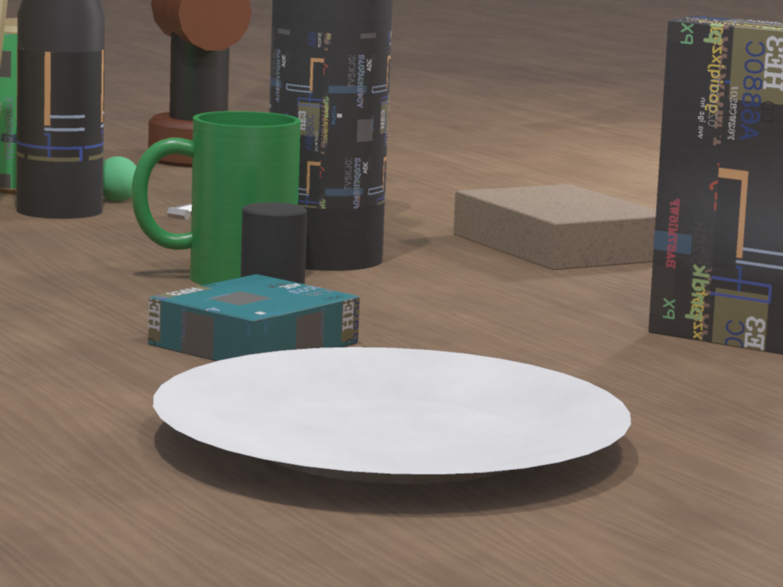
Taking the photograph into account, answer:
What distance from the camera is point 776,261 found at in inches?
51.21

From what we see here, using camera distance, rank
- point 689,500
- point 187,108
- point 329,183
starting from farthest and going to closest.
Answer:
point 187,108
point 329,183
point 689,500

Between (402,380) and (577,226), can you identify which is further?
(577,226)

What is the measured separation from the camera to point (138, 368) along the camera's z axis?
48.20 inches

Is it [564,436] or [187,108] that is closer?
[564,436]

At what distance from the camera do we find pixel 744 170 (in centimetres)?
130.2

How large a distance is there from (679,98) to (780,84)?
0.199ft

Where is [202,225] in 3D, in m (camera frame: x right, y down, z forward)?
(-0.114, -0.041, 1.420)

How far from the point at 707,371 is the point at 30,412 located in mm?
369

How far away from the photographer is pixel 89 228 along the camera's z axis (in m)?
1.59

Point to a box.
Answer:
(557, 225)

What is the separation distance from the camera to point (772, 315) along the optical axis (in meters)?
1.31

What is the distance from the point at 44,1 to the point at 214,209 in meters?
0.27

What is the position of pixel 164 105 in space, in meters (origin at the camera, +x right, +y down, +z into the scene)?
(-0.211, -0.174, 2.182)

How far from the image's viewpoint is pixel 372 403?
1158 mm

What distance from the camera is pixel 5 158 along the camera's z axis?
1.69 meters

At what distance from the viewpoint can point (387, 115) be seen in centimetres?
149.2

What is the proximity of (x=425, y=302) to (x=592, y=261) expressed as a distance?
0.17 meters

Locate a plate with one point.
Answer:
[391,413]
